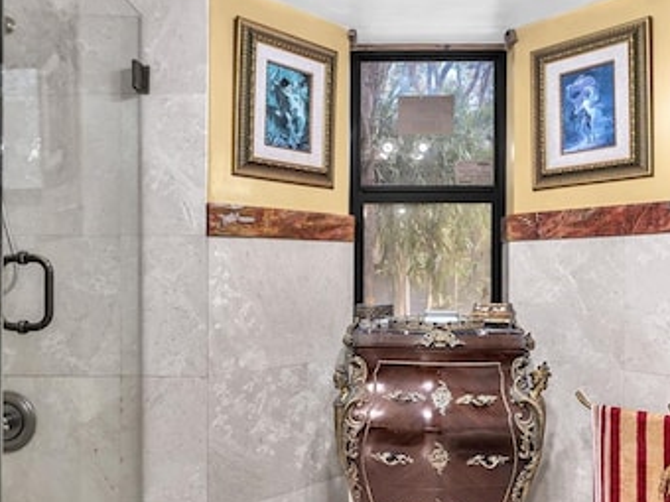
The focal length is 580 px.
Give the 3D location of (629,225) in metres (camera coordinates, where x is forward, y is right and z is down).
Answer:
(2.04, 1.07, -0.09)

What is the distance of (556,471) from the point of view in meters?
2.21

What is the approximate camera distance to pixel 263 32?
2.18 meters

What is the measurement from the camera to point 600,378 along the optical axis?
211cm

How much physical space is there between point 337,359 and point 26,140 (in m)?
1.34

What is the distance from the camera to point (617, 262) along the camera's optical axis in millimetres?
2068

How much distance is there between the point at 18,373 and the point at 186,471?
0.66 m

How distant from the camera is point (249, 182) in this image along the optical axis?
2.13 m

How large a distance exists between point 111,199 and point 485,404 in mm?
1416

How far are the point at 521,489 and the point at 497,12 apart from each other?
179 centimetres

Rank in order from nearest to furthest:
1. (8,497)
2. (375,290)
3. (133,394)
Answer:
(8,497) → (133,394) → (375,290)

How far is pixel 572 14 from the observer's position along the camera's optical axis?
223 cm

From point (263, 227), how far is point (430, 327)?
706mm

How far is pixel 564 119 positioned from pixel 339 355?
4.31 ft

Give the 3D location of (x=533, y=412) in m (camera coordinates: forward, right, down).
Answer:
(1.88, 0.66, 0.54)

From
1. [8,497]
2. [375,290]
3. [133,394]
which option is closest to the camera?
[8,497]

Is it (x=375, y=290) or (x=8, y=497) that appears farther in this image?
(x=375, y=290)

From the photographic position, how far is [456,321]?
2066 mm

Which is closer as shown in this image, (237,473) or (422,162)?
(237,473)

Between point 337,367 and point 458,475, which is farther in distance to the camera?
point 337,367

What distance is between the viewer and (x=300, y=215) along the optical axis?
7.30 ft

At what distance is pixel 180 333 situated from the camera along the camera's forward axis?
203cm

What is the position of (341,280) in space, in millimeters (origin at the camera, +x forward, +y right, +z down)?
(2371, 32, 122)
